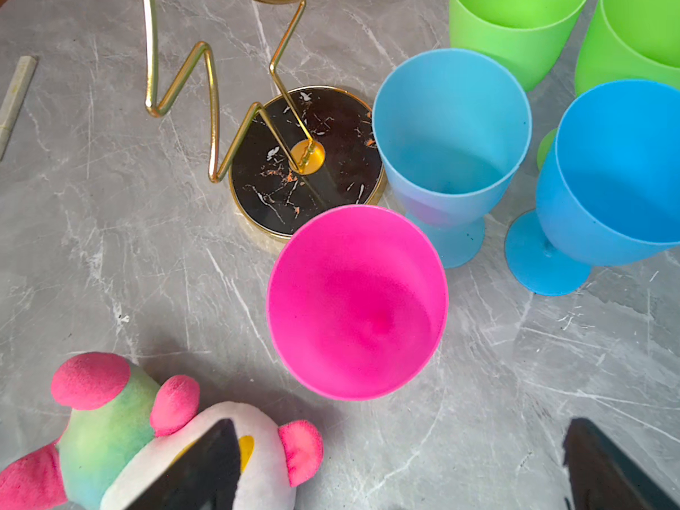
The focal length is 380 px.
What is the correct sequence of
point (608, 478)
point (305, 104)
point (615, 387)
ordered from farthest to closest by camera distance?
point (305, 104) → point (615, 387) → point (608, 478)

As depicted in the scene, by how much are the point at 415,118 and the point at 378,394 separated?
0.15 meters

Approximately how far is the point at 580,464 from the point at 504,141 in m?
0.18

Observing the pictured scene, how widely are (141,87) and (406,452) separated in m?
0.46

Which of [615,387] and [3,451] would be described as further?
[3,451]

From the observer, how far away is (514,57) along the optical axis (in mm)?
206

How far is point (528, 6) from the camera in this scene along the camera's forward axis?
0.800ft

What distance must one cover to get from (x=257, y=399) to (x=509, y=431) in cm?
20.7

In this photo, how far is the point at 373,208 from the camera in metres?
0.18

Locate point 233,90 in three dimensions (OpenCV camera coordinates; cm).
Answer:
(-11.5, -17.4, 43.7)

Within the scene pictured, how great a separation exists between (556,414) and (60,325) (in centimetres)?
44.7

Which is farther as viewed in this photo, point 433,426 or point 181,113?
point 181,113

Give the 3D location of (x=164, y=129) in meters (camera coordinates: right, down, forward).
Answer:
(-0.186, -0.131, 0.443)

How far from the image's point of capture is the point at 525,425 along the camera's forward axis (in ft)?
0.94

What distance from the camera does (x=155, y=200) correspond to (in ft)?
1.38

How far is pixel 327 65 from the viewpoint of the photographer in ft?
1.37

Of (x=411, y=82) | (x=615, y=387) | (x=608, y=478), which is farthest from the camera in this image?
(x=615, y=387)

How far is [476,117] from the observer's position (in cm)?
22.7

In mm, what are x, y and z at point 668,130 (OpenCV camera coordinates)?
(180, -63, 176)

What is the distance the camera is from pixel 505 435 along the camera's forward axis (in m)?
0.29

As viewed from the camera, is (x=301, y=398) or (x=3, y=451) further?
(x=3, y=451)

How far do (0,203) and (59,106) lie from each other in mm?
116

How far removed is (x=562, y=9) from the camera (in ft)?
0.72
